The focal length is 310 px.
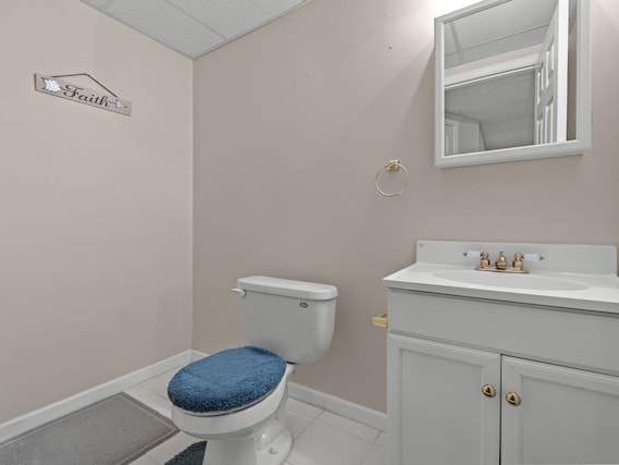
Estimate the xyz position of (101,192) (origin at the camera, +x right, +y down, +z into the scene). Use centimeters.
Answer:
(-120, -23, 173)

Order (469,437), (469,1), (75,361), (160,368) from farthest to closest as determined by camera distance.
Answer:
(160,368) → (75,361) → (469,1) → (469,437)

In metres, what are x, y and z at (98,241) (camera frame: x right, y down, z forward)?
(-1.22, 0.05, 1.72)

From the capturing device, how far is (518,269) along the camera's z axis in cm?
118

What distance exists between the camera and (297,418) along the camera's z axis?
5.29 ft

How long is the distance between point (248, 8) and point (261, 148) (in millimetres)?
755

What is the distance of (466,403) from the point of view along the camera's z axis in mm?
920

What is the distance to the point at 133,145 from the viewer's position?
6.17ft

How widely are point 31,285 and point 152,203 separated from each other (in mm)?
776

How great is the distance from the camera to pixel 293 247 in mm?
1758

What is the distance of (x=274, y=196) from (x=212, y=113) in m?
0.82

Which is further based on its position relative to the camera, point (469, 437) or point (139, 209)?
point (139, 209)

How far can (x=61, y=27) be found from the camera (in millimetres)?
1545

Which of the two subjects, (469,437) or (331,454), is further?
(331,454)

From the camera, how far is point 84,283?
1666mm

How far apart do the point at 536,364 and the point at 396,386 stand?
0.39m

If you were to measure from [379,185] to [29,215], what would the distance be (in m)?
1.72

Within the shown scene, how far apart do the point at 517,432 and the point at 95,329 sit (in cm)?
198

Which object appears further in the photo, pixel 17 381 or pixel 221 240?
pixel 221 240

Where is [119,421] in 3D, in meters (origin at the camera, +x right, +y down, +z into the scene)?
(-0.98, 0.97, 1.54)

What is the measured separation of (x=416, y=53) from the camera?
1401mm

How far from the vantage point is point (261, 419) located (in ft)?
3.56

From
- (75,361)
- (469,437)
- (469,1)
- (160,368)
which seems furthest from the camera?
(160,368)
